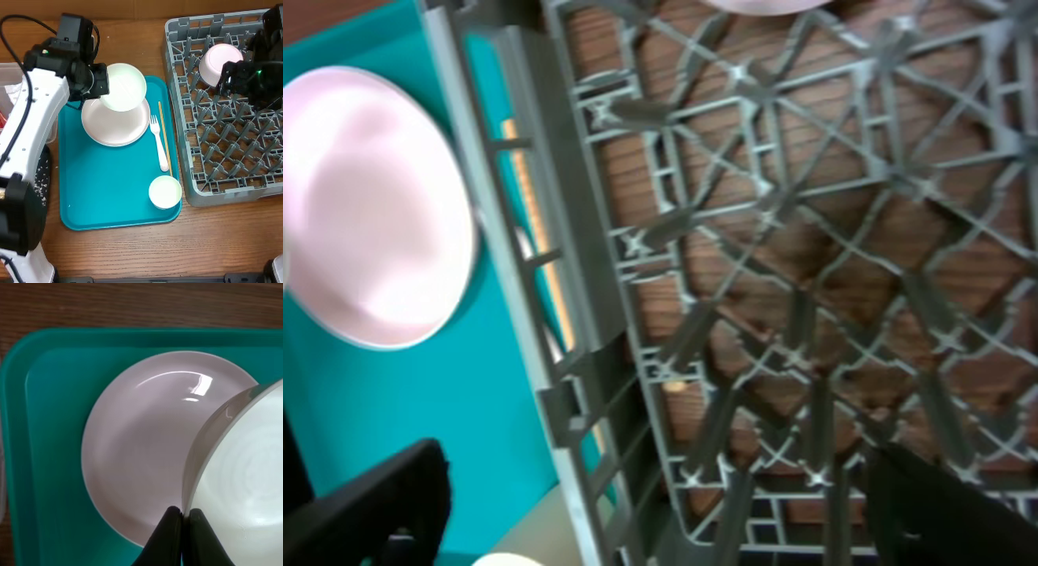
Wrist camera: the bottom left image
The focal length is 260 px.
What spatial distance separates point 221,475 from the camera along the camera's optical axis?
12.7cm

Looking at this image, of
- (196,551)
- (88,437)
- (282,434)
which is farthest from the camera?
(88,437)

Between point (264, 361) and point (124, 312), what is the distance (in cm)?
14.5

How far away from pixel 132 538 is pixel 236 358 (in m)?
0.197

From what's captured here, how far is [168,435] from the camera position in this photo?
0.248 m

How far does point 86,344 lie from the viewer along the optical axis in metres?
0.246

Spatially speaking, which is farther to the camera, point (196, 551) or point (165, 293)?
point (165, 293)

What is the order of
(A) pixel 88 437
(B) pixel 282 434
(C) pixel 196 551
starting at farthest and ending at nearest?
1. (A) pixel 88 437
2. (B) pixel 282 434
3. (C) pixel 196 551

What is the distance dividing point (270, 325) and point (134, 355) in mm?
142

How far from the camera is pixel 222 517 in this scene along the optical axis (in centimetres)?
13.3

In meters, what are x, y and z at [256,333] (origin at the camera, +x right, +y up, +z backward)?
(0.110, 0.088, -0.237)

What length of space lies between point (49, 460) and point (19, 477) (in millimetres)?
27

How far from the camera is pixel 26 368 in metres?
0.245

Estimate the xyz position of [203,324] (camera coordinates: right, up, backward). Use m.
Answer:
(0.061, 0.098, -0.250)

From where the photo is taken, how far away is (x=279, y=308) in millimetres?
250

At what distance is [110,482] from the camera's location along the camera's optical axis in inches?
9.72

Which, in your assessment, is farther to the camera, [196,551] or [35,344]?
[35,344]

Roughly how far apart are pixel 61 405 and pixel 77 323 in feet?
0.246

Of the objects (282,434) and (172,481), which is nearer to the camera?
(282,434)

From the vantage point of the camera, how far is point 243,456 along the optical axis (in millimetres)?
126

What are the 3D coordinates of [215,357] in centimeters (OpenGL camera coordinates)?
(6.5, 6.0, -22.7)

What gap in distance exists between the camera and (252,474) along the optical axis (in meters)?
0.130

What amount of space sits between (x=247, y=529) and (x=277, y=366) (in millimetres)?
183
